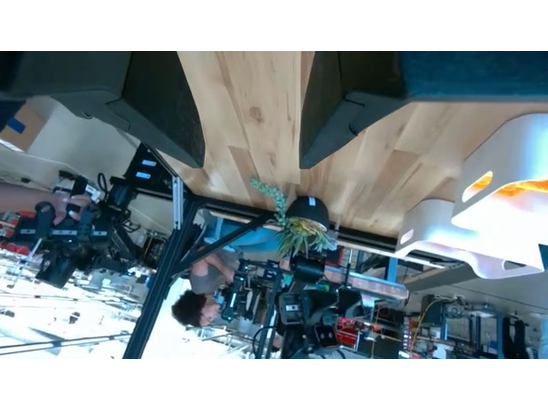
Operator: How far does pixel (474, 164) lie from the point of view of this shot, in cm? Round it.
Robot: 33 cm
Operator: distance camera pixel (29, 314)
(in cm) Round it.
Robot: 370 cm
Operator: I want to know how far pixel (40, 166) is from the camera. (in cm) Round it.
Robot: 426 cm
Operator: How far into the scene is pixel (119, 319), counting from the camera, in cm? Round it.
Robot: 405 cm
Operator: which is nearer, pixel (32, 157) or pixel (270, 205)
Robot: pixel (270, 205)
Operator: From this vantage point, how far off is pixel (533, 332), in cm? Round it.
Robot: 445 cm
